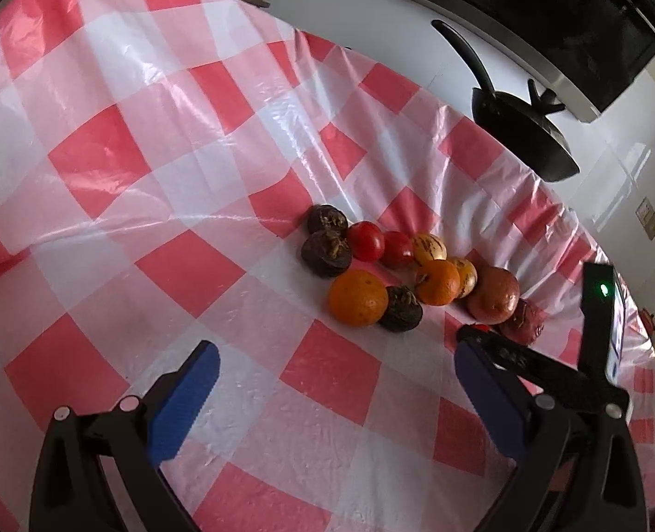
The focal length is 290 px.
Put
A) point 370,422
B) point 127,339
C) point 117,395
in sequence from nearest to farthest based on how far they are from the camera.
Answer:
point 117,395 → point 127,339 → point 370,422

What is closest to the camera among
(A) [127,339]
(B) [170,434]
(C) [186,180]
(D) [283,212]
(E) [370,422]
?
(B) [170,434]

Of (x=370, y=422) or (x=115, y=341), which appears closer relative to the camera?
(x=115, y=341)

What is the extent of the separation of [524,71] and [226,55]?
0.885 meters

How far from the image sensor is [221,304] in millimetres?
164

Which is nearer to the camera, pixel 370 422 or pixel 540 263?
pixel 370 422

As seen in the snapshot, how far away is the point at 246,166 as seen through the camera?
19.9 cm

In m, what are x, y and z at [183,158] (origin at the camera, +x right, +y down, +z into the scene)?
(-0.097, -0.071, 0.163)

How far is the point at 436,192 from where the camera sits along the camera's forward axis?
0.961 feet

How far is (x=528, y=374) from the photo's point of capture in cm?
13.8

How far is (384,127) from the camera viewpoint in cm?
28.1

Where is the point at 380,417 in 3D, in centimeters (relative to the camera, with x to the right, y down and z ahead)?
(3.2, 9.3, 15.5)

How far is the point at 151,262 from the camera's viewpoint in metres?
0.156

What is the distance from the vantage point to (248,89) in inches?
7.59

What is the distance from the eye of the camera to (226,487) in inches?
3.58

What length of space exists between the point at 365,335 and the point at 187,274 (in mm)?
130

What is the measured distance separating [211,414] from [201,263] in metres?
0.100

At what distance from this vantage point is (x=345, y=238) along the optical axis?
26.0 centimetres

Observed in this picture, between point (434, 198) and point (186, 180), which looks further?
point (434, 198)

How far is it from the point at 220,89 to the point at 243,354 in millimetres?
179

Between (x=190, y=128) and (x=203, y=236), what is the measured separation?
0.078 meters

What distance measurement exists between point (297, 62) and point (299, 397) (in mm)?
322

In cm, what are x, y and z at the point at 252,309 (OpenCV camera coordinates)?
(-4.7, 2.7, 17.3)
